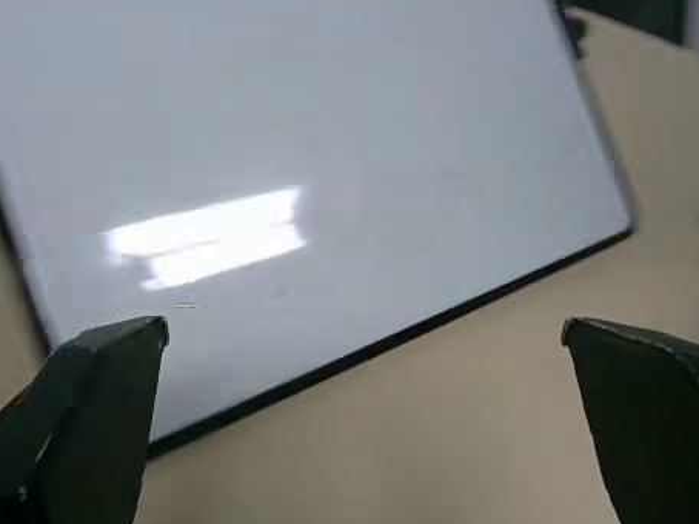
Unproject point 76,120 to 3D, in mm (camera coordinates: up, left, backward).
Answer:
(45, 87, -189)

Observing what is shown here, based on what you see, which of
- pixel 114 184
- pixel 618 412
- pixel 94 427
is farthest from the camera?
pixel 114 184

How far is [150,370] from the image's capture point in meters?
0.10

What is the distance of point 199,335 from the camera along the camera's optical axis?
0.652 feet

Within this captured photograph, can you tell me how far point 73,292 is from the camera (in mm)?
179

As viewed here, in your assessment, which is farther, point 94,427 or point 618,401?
point 618,401

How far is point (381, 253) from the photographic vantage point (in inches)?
9.95

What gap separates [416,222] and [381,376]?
0.07 meters

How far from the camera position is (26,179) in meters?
0.18

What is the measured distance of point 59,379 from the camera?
0.227 ft

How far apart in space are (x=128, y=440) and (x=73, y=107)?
5.62 inches

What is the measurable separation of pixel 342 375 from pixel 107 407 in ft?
0.54

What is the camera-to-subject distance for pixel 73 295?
17.9cm

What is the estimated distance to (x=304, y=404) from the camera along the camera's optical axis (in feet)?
0.72

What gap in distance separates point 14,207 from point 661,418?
0.567ft

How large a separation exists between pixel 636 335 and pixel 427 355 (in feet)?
0.56

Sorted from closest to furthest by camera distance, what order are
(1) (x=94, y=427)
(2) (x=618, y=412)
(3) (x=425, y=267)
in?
1. (1) (x=94, y=427)
2. (2) (x=618, y=412)
3. (3) (x=425, y=267)

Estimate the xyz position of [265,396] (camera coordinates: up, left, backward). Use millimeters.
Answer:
(-47, 29, -209)

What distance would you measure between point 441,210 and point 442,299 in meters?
0.04

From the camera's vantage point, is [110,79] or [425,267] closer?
[110,79]

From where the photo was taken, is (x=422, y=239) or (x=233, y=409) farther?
(x=422, y=239)

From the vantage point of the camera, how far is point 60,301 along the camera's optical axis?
177 mm

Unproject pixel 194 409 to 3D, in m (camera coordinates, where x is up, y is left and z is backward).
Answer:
(-0.048, 0.050, -0.193)
